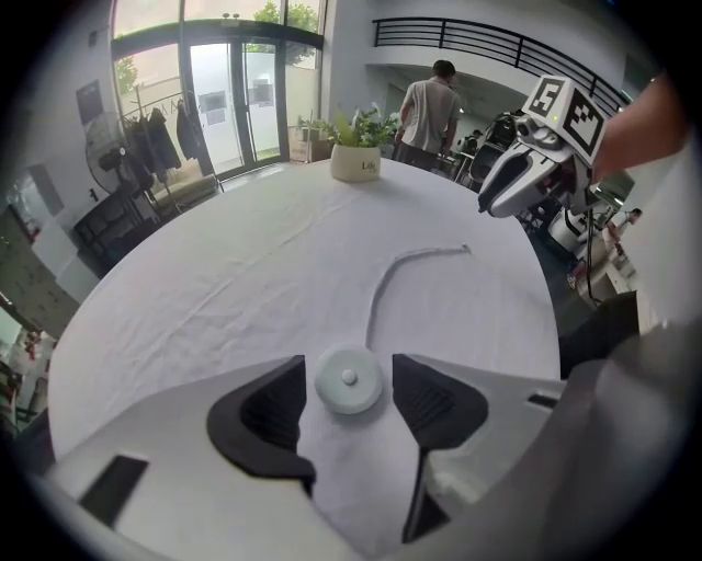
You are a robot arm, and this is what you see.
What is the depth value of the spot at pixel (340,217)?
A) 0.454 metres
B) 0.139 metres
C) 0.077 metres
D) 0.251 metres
D) 0.251 metres
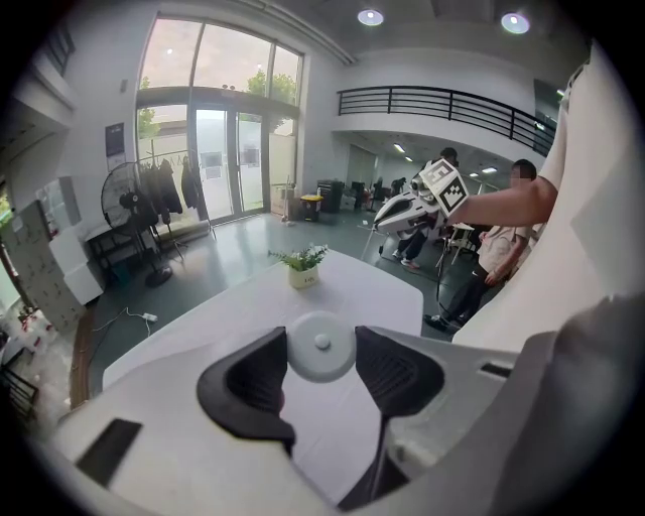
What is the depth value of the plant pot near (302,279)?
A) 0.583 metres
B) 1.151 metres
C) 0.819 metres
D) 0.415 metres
A) 0.583 metres
